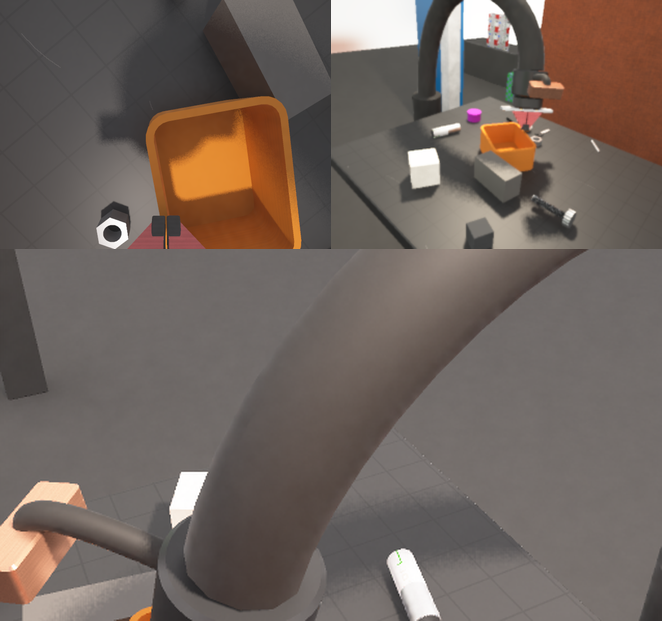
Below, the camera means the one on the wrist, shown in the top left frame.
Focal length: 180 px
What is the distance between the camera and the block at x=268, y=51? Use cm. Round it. 12 centimetres, roughly.
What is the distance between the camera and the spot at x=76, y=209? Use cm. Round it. 17 centimetres, roughly.
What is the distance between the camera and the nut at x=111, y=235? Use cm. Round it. 17 centimetres, roughly.
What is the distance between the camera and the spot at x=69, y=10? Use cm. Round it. 15 centimetres, roughly.
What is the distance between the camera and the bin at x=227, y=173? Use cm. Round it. 17 centimetres, roughly.
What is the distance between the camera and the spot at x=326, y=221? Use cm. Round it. 18 centimetres, roughly.
